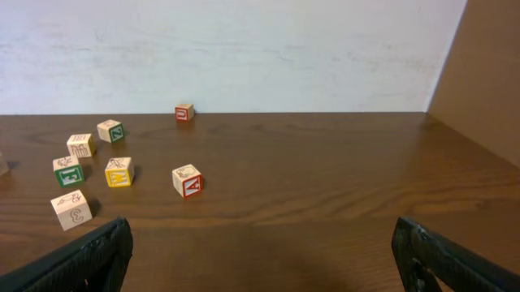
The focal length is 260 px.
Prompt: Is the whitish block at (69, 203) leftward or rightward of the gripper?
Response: left

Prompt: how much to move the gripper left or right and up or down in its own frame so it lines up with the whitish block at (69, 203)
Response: 21.5 cm left and 11.3 cm down

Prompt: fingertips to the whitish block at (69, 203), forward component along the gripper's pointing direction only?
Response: ~16.9 cm

